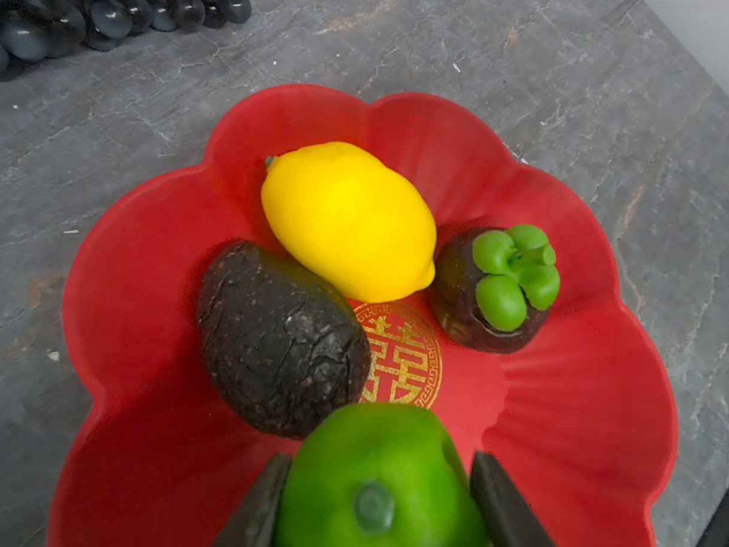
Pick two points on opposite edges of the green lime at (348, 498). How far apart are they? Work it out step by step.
Actual size ≈ 3.8 cm
Opposite edges: (281, 498), (471, 498)
Size in pixels = 471 - 281 = 190 px
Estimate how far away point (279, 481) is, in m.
0.08
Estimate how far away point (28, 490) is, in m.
0.15
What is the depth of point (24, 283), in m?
0.17
